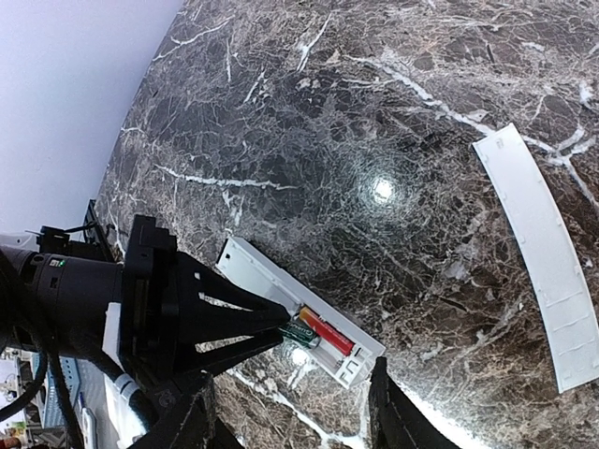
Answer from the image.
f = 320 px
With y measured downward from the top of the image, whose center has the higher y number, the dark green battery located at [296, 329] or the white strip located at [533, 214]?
the dark green battery
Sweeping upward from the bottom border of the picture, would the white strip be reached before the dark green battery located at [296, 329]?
no
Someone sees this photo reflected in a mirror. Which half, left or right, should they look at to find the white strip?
left
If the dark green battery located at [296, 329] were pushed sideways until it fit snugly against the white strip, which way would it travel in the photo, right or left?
right
